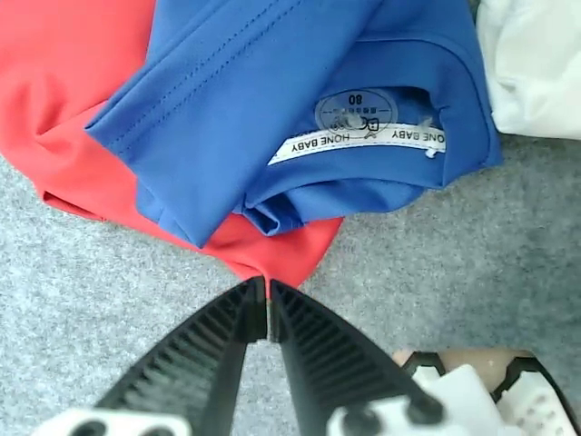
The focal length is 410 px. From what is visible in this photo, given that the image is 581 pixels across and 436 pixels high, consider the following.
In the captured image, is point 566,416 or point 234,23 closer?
point 234,23

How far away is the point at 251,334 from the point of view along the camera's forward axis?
0.12 m

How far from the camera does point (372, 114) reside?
0.610ft

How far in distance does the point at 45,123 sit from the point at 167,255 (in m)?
0.09

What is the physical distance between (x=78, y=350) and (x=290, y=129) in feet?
0.65

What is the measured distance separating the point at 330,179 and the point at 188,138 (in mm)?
67

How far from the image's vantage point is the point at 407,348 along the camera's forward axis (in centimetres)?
22.7

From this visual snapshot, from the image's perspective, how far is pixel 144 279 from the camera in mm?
240

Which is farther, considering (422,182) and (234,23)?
(422,182)

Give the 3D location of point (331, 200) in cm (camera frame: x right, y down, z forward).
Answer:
(2.0, -0.9, 19.3)

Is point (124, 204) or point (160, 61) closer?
point (160, 61)

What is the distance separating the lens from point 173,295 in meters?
0.24

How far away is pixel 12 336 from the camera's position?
26.1 centimetres

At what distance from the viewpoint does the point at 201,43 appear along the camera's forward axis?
0.16m

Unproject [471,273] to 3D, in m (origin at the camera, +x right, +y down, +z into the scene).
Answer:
(0.096, 0.029, 0.216)

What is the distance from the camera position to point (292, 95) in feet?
0.55

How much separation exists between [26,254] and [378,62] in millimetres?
224

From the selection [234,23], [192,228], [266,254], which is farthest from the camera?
[266,254]

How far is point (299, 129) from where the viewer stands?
0.18 metres

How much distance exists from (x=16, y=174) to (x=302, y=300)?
0.20 meters

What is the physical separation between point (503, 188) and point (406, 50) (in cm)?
8.4

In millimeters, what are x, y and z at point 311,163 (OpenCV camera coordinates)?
(10, -26, 191)

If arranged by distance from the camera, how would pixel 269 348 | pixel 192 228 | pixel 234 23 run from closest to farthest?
pixel 234 23
pixel 192 228
pixel 269 348
